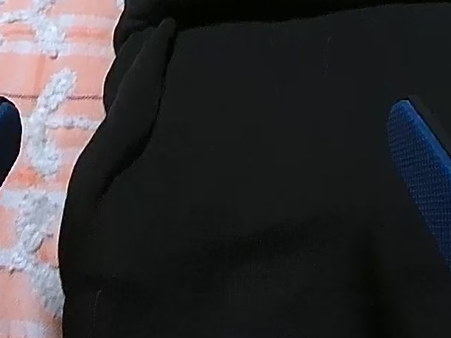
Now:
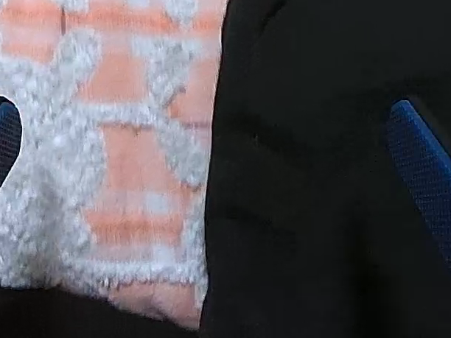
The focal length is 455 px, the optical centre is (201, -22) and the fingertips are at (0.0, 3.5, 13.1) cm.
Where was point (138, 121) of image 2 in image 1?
[11, 265]
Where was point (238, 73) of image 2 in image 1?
[80, 238]
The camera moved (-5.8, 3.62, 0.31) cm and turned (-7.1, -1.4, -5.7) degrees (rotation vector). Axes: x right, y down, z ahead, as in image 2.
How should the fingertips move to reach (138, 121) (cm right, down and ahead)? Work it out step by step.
Same point in image 1: (11, 265)
Lens distortion: too large to triangulate
Depth by eye ~ 14.9 cm
Right of the camera ~ -2.1 cm
Down from the camera ~ 4.9 cm
From the fingertips = (right, down, depth) - fingertips = (-2.1, 4.9, 14.9) - (0.0, 3.5, 13.1) = (-2.1, 1.4, 1.8) cm
Is that point where the fingertips would close? no
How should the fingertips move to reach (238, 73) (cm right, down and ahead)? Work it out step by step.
Same point in image 1: (80, 238)
Lens distortion: too large to triangulate
Depth by eye ~ 13.9 cm
Right of the camera = (x - centre x) * depth / focal length = (238 - 201) * 13.9 / 455 = 1.1 cm
Down from the camera = (y - centre y) * depth / focal length = (73 - (-22)) * 13.9 / 455 = 2.9 cm
From the fingertips = (right, down, depth) - fingertips = (1.1, 2.9, 13.9) - (0.0, 3.5, 13.1) = (1.1, -0.6, 0.8) cm
Is that point where the fingertips would close? maybe
